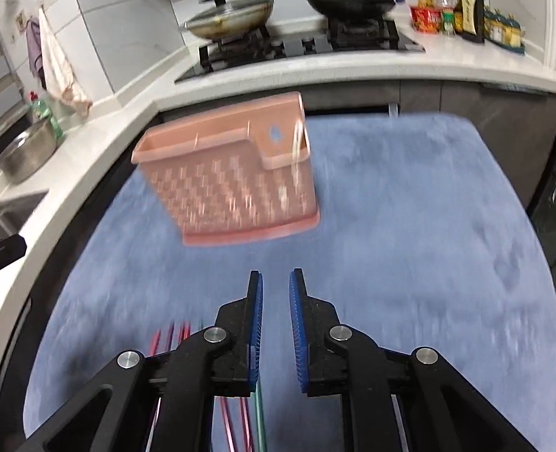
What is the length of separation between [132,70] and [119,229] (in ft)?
2.190

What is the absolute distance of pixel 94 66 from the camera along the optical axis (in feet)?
2.022

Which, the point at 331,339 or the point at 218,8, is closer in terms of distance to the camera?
the point at 331,339

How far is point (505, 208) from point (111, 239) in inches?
23.79

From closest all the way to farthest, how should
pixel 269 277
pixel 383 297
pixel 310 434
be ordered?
pixel 310 434 < pixel 383 297 < pixel 269 277

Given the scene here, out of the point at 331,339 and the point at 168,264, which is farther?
the point at 168,264

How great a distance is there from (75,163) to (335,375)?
70.9cm

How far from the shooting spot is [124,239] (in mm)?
405

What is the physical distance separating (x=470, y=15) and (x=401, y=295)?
0.994 metres

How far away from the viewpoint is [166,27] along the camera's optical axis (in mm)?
910

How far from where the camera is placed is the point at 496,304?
0.220 metres

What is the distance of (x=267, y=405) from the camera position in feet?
0.721

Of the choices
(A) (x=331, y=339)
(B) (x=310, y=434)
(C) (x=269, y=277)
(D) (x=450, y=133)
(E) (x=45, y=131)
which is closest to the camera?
(A) (x=331, y=339)

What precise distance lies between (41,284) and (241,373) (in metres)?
0.522

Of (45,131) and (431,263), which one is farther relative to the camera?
(45,131)

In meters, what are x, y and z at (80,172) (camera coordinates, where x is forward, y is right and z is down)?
(0.489, -0.427, -0.111)

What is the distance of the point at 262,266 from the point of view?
12.70 inches

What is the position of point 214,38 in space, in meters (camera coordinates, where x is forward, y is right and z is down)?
(0.759, -0.210, -0.614)

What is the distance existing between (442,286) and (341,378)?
24.8 cm

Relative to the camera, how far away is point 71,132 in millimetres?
754

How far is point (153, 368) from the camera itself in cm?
6.5

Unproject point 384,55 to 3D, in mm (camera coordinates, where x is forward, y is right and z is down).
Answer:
(595, 282, -441)

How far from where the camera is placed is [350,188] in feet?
1.230
